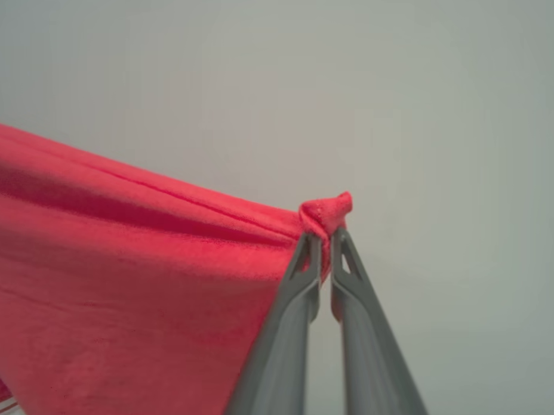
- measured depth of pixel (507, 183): 20cm.
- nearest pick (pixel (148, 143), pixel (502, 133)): Pixel (502, 133).
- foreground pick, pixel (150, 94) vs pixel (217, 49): Pixel (217, 49).
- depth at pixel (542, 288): 24cm.
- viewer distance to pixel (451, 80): 18cm.
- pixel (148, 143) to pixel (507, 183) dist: 32cm.
